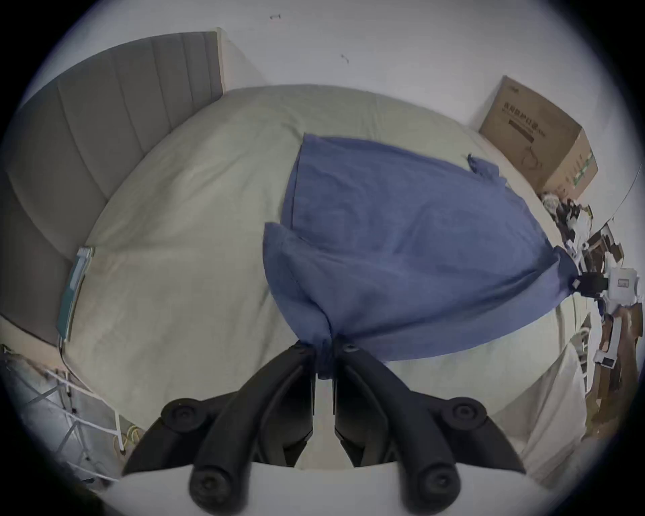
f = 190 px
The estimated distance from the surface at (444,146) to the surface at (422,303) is 49.5 centimeters.
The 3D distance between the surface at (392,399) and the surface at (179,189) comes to 33.7 centimeters.
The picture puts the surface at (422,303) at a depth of 17.9 centimeters.
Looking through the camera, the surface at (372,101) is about 55.9 centimeters away.
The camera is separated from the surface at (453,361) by 15.9 centimeters.
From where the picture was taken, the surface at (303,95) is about 52.3 centimeters away.
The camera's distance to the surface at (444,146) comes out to 40.8 centimeters.
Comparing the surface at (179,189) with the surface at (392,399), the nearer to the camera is the surface at (392,399).
